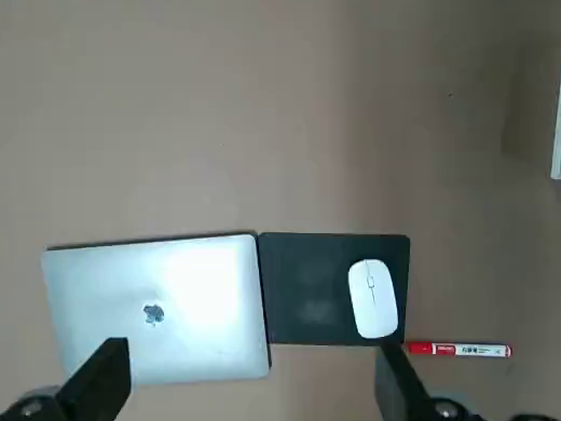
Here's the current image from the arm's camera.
Camera distance of the spot at pixel 156,344 in centimeters?
=> 60.2 centimeters.
depth of the spot at pixel 435,174
Answer in centimeters.
=> 55.7 centimeters.
Need depth of the spot at pixel 398,292 from the camera. Answer in centimeters.
=> 58.0 centimeters.
